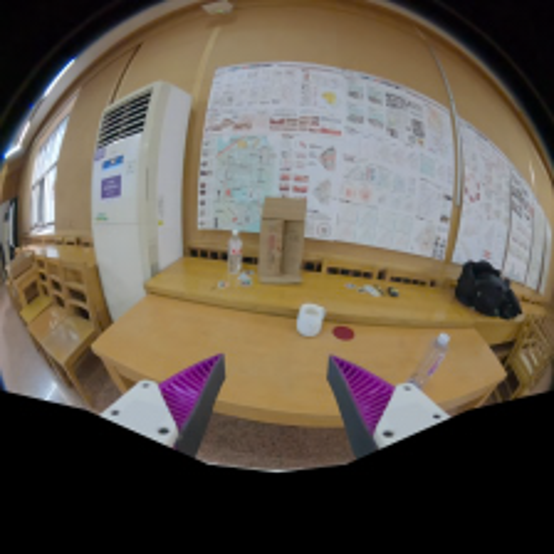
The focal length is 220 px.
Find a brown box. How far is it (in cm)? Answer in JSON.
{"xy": [283, 221], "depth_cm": 102.4}
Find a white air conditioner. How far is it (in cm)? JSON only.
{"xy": [139, 159], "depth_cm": 74.4}
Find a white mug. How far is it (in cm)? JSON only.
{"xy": [310, 315], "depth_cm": 73.3}
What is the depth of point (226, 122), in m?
1.025
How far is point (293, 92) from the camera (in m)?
0.919
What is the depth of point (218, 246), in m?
1.342
